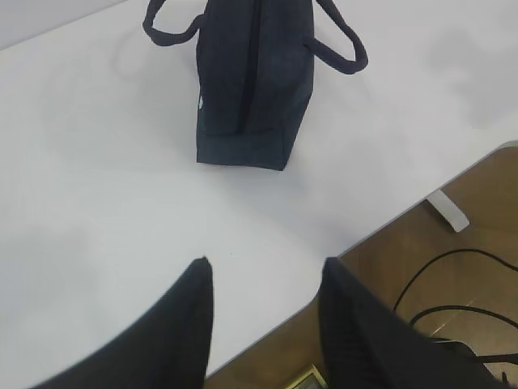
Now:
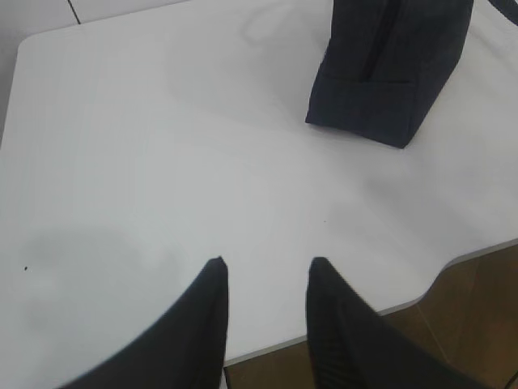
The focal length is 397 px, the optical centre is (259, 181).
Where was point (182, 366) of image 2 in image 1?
on the gripper
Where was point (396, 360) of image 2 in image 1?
on the gripper
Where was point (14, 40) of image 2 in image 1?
out of view
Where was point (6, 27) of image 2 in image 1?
out of view
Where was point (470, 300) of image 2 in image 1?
hidden
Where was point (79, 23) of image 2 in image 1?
out of view
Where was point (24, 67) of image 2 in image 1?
out of view
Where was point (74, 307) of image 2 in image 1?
out of view
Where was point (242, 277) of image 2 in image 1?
hidden
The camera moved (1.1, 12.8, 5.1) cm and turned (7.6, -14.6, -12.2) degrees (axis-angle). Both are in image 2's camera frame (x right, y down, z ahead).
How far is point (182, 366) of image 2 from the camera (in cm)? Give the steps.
In image 1: it moves with the camera, so can't triangulate
Depth by eye ~ 6.7 cm
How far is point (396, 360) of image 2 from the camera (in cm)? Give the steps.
In image 1: it moves with the camera, so can't triangulate
Depth by eye ~ 7.0 cm
